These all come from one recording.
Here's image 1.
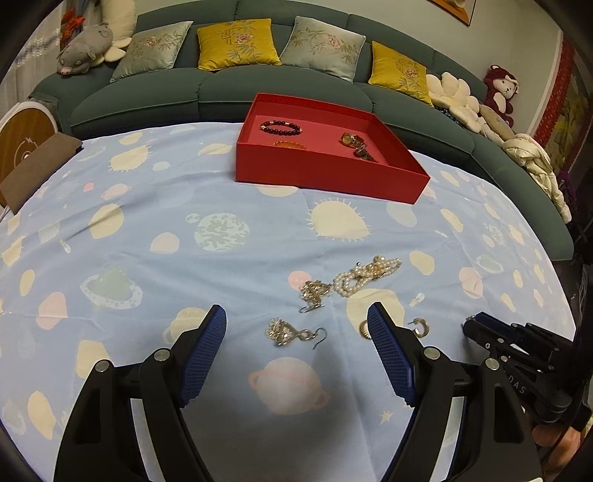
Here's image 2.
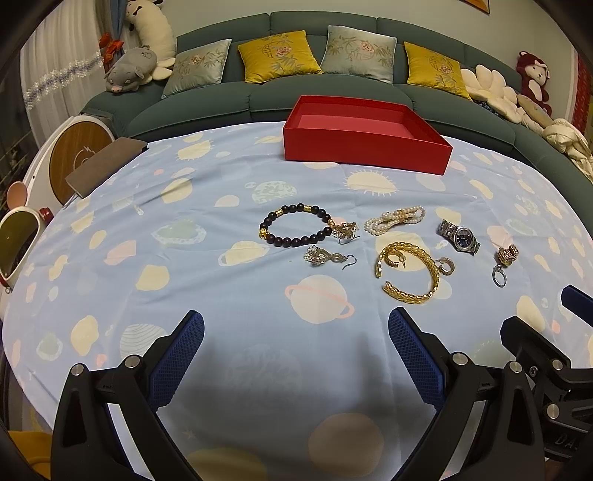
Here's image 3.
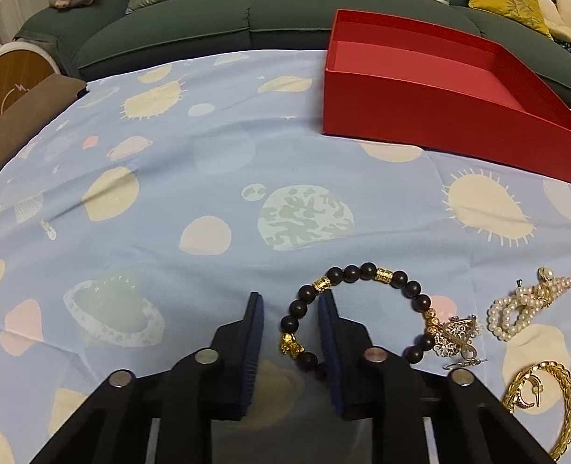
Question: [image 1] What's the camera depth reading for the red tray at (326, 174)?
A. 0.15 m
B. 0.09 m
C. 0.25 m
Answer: C.

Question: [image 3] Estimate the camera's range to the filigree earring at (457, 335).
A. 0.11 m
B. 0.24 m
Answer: A.

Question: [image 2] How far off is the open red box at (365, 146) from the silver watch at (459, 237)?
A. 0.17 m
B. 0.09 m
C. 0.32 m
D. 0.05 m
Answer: A.

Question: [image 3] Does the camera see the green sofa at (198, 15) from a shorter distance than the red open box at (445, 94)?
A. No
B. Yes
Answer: A.

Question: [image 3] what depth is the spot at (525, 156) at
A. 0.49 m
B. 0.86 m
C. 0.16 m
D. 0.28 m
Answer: C.

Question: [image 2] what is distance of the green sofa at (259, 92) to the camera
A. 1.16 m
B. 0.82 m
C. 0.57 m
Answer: B.

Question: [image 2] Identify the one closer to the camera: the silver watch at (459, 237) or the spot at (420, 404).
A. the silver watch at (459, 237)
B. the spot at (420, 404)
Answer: B.

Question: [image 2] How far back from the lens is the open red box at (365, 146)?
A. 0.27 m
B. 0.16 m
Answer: A.

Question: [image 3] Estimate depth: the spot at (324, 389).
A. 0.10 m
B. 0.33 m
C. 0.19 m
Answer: A.

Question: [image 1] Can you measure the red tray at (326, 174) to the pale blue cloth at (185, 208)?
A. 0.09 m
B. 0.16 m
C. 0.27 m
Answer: B.

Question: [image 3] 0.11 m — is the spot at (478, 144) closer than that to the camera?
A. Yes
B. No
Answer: B.

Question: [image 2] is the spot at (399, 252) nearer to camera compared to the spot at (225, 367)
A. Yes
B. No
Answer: B.

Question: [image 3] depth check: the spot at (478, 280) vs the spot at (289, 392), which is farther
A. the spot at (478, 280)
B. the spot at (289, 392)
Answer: A.

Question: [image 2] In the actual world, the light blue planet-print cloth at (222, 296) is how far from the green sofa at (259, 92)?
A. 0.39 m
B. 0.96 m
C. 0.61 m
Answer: B.

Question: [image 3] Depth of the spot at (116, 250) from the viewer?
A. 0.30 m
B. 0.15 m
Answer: B.

